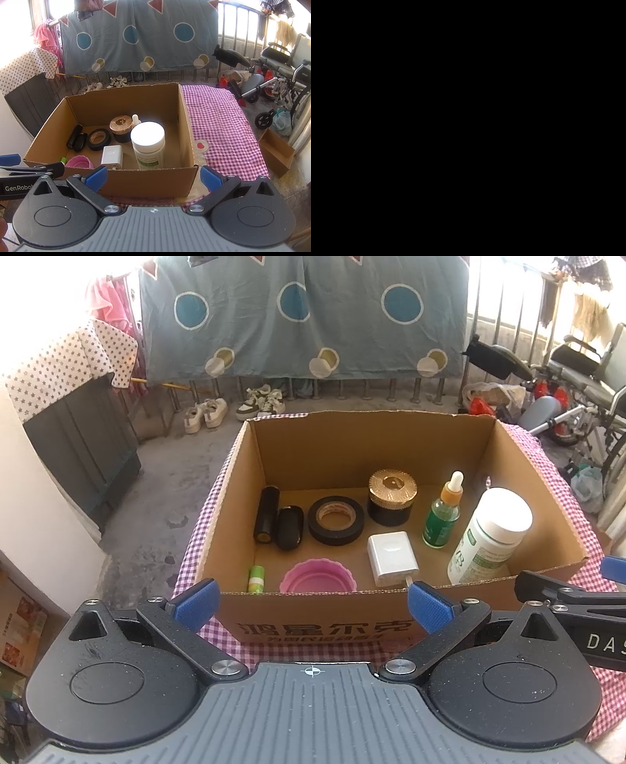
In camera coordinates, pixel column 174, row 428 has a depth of 57 inches.
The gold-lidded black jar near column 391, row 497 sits 12 inches from the camera.
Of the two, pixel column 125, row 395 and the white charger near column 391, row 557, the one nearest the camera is the white charger near column 391, row 557.
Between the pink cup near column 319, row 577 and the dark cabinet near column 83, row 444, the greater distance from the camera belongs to the dark cabinet.
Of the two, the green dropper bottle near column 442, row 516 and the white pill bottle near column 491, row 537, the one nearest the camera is the white pill bottle.
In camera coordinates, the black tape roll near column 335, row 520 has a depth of 13 inches.
